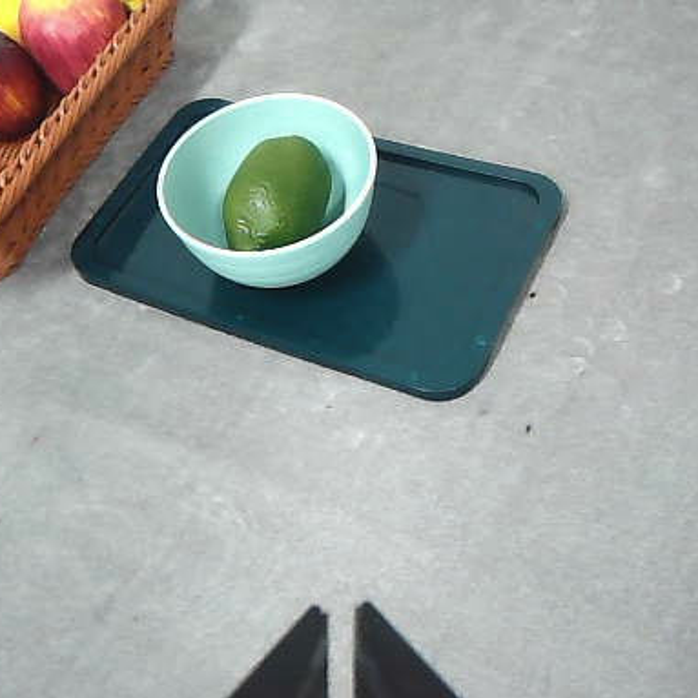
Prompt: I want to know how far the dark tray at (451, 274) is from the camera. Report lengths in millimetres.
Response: 459 millimetres

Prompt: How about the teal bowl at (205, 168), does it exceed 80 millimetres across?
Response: yes

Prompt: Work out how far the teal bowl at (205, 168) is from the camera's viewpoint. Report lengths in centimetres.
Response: 46.4 centimetres

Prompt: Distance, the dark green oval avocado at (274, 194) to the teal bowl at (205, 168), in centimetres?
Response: 5.3 centimetres

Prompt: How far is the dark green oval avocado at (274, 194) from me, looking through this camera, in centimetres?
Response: 43.8 centimetres

